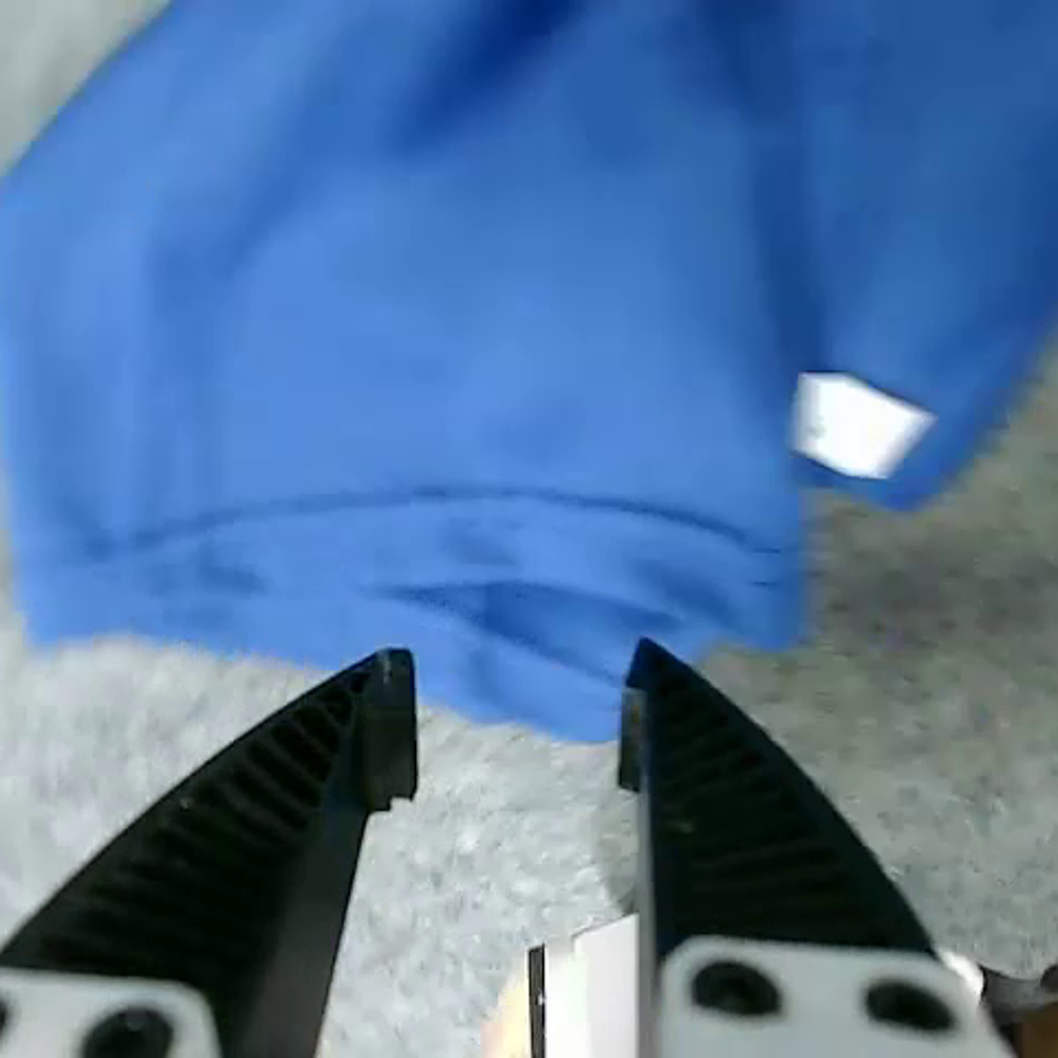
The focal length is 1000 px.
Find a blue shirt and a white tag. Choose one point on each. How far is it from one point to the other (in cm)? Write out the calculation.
Blue shirt: pixel (417, 397), depth ≈ 19.8 cm
White tag: pixel (856, 424), depth ≈ 19.7 cm
Difference across the image ≈ 8.6 cm
Depth difference = 19.8 − 19.7 = 0.1 cm
Straight-line distance = √(difference across the image² + depth difference²) = √(8.6² + 0.1²) = 8.6 cm
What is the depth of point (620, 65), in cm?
17.5
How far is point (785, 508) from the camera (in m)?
0.201
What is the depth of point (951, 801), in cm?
22.5
